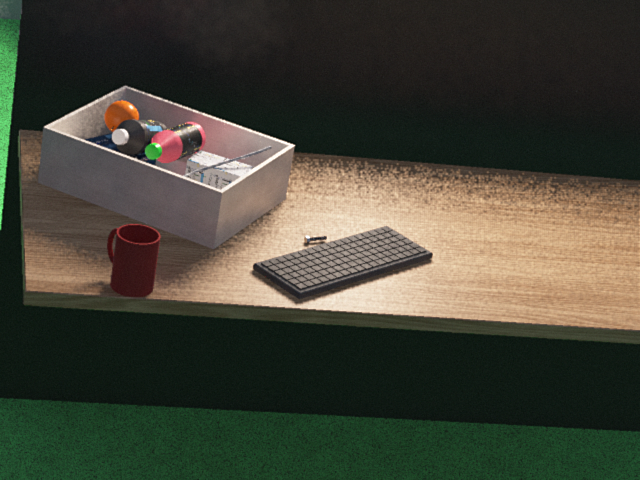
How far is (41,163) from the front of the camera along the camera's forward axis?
3677 mm

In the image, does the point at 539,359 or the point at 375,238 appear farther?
the point at 539,359

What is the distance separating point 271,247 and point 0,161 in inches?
83.77

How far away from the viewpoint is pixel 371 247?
11.942 feet

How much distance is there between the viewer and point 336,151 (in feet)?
13.923

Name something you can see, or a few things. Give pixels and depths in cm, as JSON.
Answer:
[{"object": "bottle", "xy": [136, 135], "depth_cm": 367.8}]

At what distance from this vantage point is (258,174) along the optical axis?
3.640m

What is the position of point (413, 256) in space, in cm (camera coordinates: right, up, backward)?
(18.1, -3.2, -364.1)

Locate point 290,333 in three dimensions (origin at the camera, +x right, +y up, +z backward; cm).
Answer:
(-7.0, -22.1, -444.8)

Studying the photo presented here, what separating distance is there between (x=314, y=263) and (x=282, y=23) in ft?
2.445

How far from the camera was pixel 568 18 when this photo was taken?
164.55 inches

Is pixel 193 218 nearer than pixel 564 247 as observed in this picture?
Yes

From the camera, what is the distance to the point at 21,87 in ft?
13.304

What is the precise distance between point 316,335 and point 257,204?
0.838 meters

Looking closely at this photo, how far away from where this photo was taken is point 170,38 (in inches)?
159.67

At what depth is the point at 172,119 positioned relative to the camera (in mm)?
3861

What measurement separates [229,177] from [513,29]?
85.5 centimetres

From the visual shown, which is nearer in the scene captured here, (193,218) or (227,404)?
(193,218)
